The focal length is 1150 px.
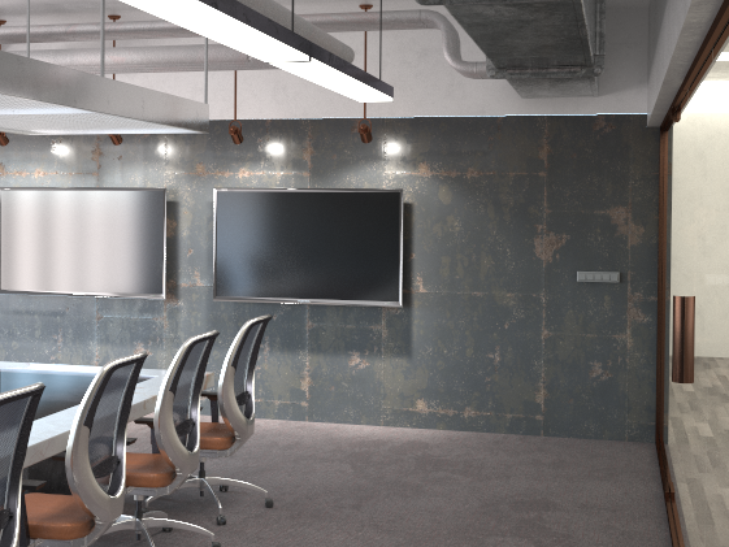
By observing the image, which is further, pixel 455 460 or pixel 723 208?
pixel 455 460

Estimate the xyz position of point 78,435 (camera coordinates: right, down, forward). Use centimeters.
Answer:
(-118, 67, 471)

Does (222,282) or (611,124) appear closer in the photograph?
(611,124)

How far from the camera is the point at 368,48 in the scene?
30.9 feet

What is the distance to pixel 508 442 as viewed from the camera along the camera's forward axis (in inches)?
356

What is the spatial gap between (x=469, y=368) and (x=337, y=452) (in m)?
1.48

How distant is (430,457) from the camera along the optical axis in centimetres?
841

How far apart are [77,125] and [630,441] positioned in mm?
4881

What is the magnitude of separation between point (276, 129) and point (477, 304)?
2217 millimetres

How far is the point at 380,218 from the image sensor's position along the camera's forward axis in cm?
936

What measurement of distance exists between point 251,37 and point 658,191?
535 cm

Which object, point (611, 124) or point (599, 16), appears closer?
point (599, 16)

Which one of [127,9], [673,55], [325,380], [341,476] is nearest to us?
[673,55]

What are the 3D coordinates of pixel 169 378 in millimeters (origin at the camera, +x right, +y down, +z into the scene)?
(-958, 517, 5630)

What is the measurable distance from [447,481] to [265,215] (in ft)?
9.70

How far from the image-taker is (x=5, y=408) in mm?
4019

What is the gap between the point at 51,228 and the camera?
32.7ft

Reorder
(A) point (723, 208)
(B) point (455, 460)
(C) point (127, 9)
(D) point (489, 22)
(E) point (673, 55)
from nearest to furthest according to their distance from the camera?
(A) point (723, 208) → (E) point (673, 55) → (D) point (489, 22) → (B) point (455, 460) → (C) point (127, 9)

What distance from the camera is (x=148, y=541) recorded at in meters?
5.72

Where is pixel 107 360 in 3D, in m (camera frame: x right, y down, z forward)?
(-2.27, 0.77, 10.07)

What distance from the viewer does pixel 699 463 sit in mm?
4803

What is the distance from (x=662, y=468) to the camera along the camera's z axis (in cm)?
806

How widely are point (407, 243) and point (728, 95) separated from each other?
5777mm
